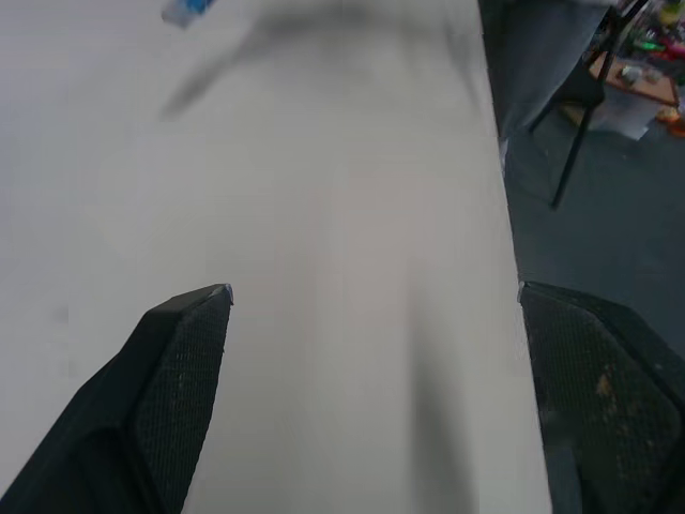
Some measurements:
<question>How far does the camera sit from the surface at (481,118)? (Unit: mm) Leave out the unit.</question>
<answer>265</answer>
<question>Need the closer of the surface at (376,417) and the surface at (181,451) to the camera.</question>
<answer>surface at (181,451)</answer>
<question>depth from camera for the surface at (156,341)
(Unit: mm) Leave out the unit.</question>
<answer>69</answer>
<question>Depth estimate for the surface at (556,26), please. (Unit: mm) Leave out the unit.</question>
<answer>830</answer>
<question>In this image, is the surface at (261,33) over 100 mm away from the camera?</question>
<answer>Yes</answer>
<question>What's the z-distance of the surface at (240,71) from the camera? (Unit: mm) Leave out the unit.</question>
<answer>252</answer>
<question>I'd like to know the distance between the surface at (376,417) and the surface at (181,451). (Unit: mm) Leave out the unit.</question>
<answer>72</answer>
